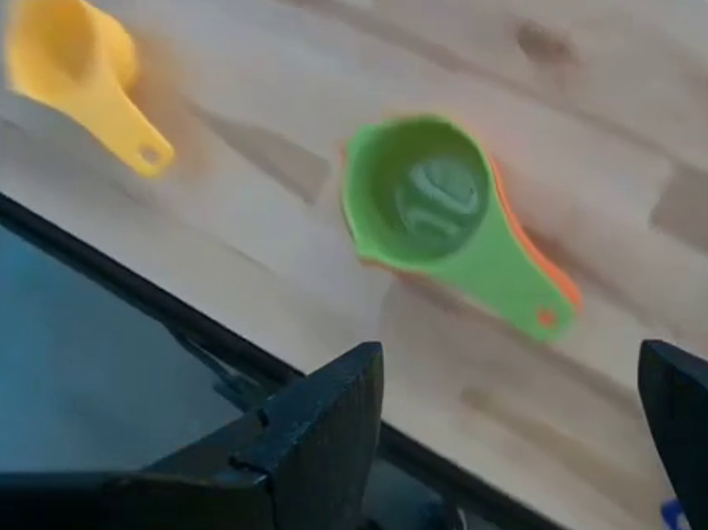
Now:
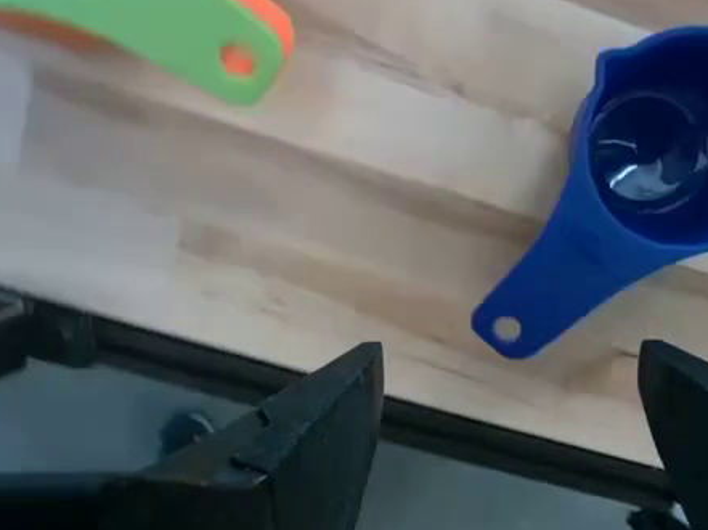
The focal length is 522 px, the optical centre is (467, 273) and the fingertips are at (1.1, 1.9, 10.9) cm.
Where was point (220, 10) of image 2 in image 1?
[545, 290]
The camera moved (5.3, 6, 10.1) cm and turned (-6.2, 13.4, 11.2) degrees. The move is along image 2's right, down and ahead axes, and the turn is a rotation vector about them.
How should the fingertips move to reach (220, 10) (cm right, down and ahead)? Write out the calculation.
In image 1: (545, 290)
Lens distortion: small
With the camera's turn undone = (545, 290) rotated by (6.2, -13.4, -11.2) degrees = (419, 230)
Shift in y = 230 - 10 = 220 px
Pixels from centre = 230 - 273 = -43 px
Depth = (focal length * move down - pixels from centre * move ahead) / shift = (522 * 6 - (-43) * 10.1) / 220 = (3132 - (-434.3)) / 220 = 3566.3 / 220 = 16.2 cm
Right of the camera = (x - centre x) * depth / focal length = (220 - 467) * 16.2 / 522 = -7.7 cm
Down from the camera = (y - centre y) * depth / focal length = (10 - 273) * 16.2 / 522 = -8.2 cm
Offset = (right, down, depth) - fingertips = (-7.7, -8.2, 16.2) - (1.1, 1.9, 10.9) = (-8.8, -10.1, 5.3) cm
If I closed now, would that point be between the fingertips? no
